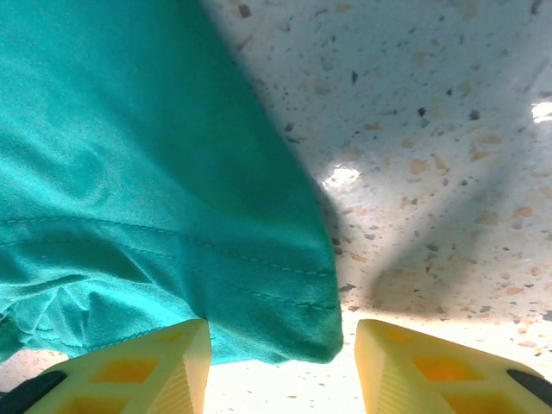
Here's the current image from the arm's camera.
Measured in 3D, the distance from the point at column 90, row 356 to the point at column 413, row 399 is 0.063 metres.
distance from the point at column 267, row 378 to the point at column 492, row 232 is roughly 0.114 metres
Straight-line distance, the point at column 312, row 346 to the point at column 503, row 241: 0.058 metres.
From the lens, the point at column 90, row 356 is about 0.069 metres away.
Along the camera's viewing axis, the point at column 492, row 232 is 0.071 metres out.
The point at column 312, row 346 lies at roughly 0.100 metres from the camera.
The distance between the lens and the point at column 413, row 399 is 0.056 metres.
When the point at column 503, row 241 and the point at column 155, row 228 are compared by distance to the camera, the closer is the point at column 503, row 241.
